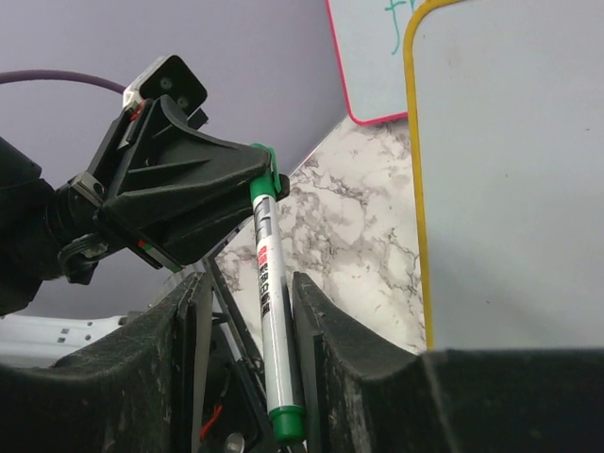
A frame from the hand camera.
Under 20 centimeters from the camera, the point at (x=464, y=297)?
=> no
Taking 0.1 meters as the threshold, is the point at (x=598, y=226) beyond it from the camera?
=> yes
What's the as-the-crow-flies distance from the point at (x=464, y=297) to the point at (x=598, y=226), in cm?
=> 9.7
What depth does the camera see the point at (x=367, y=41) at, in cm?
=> 54.8
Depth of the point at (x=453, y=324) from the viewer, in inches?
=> 11.4
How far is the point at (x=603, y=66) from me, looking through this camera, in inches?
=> 6.6
